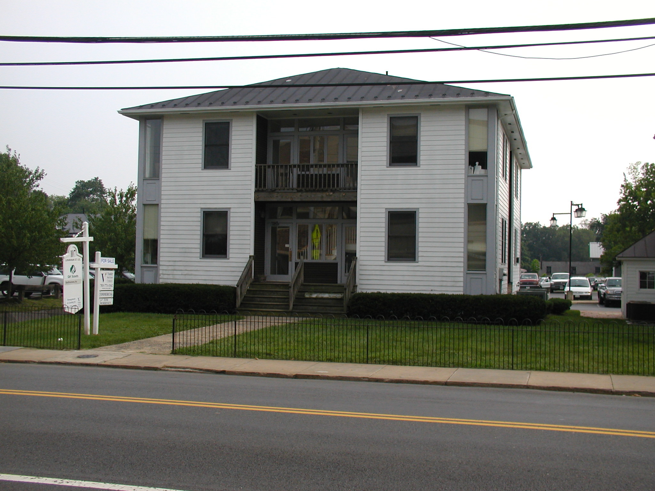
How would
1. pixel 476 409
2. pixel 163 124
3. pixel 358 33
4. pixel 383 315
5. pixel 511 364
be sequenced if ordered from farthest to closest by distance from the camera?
pixel 163 124 > pixel 383 315 > pixel 511 364 > pixel 358 33 > pixel 476 409

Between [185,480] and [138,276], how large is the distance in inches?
789

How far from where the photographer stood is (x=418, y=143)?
74.3 ft

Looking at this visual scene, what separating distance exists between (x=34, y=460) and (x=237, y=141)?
61.6ft

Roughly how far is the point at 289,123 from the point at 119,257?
13.7 metres

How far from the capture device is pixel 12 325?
18.9m

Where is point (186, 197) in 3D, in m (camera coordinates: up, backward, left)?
(1.86, -24.58, 5.48)

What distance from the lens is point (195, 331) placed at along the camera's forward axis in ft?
59.0

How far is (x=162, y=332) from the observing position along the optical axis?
18.5m

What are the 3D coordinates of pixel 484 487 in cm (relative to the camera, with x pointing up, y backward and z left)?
(-222, -578, -144)

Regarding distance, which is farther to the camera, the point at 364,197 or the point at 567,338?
the point at 364,197

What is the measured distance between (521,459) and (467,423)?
1760 millimetres

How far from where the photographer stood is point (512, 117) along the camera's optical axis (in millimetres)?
23422

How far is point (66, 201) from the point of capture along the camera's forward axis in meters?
38.6

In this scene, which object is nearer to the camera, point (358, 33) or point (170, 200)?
point (358, 33)

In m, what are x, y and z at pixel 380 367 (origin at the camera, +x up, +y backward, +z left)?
(-2.54, -13.21, -1.11)

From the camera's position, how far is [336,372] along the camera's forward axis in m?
12.6

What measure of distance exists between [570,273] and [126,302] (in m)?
28.6

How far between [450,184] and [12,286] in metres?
22.8

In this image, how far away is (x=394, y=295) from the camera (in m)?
21.1

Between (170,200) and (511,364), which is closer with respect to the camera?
(511,364)

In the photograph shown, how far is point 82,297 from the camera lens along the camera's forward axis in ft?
64.6

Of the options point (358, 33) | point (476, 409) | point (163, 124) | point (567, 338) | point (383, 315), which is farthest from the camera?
point (163, 124)
